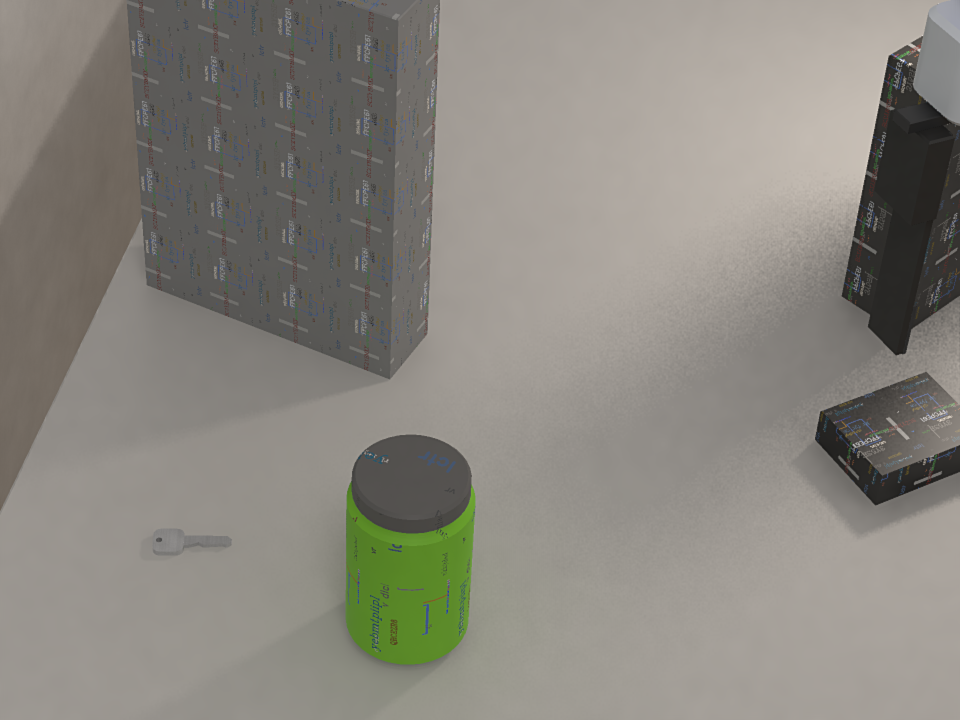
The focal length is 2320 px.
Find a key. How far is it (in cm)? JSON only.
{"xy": [178, 541], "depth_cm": 144.6}
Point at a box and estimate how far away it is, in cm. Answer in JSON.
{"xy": [894, 437], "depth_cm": 150.9}
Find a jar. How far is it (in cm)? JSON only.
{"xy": [409, 549], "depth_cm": 131.1}
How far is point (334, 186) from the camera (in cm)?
148.2
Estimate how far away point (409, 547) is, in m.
1.310
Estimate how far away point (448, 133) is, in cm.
177.6
